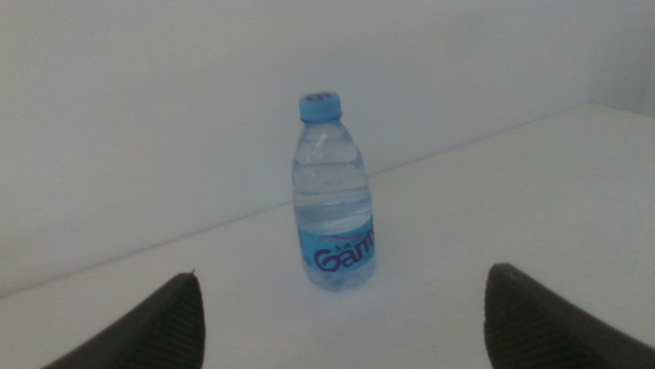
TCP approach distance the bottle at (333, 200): 23.3 cm
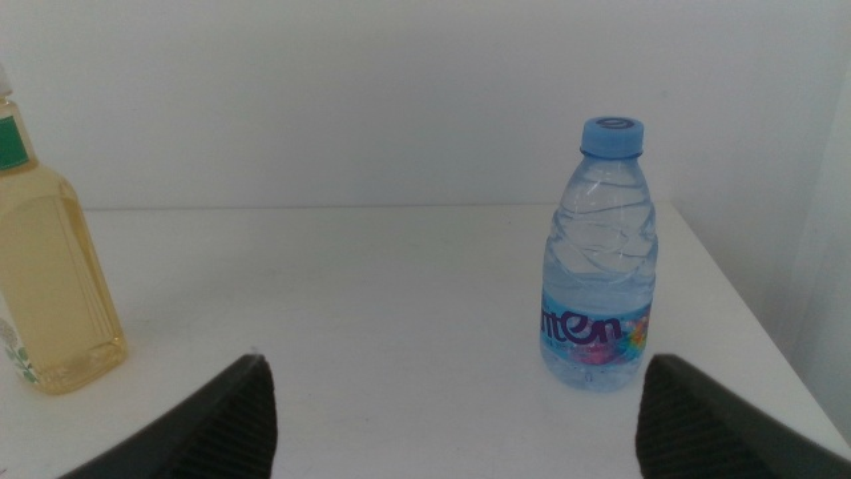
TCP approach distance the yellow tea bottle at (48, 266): 23.2 cm
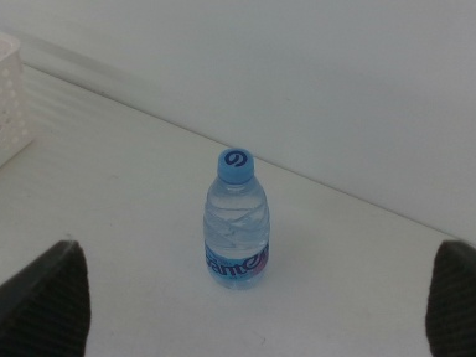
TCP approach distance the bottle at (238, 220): 34.5 cm
